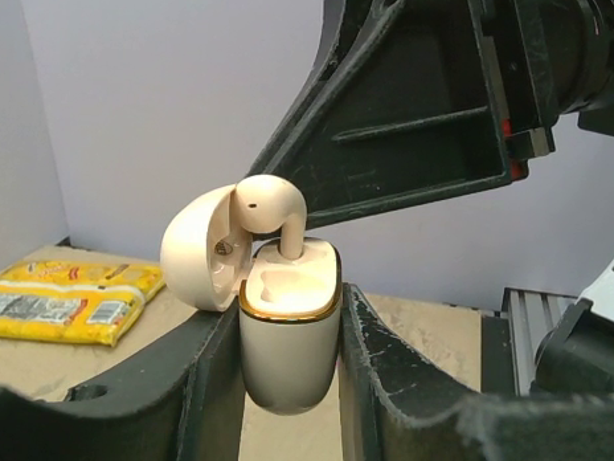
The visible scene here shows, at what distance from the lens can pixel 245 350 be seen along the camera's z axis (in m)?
0.11

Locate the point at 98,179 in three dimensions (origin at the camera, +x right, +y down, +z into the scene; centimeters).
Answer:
(-34.1, -8.4, 85.0)

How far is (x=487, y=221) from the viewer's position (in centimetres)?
68.4

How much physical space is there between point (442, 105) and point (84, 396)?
13.0 cm

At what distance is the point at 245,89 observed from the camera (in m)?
0.71

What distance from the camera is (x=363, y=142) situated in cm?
15.5

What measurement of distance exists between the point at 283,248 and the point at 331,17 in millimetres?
107

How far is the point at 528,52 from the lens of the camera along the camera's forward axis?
0.509 feet

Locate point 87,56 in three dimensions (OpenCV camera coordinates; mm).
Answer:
(-326, -259, 765)

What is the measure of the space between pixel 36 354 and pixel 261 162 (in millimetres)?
556

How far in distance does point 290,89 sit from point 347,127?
22.04 inches

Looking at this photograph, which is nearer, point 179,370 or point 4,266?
point 179,370

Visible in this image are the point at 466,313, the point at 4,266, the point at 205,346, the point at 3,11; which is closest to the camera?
the point at 205,346

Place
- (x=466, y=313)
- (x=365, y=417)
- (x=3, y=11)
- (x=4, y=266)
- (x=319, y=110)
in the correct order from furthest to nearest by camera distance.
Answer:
(x=4, y=266), (x=3, y=11), (x=466, y=313), (x=319, y=110), (x=365, y=417)

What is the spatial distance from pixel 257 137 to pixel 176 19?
0.19 metres

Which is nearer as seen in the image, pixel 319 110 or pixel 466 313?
pixel 319 110

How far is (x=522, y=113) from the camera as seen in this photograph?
0.16m

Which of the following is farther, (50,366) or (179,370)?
(50,366)

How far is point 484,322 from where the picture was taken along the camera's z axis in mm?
671

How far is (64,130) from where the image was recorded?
32.79 inches

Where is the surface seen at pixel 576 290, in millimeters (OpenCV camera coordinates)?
(364, 81, 685)

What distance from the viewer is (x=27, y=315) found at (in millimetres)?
643

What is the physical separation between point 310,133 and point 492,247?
0.60m
